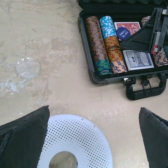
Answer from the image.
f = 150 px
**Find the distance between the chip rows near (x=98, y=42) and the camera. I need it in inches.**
16.1 in

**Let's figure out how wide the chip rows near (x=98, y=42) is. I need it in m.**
0.034 m

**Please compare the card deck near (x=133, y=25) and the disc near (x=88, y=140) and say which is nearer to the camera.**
the disc

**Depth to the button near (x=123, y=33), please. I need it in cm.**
46.4 cm

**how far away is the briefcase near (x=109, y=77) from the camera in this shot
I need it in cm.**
38.9 cm

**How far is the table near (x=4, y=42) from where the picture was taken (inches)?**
15.2 in

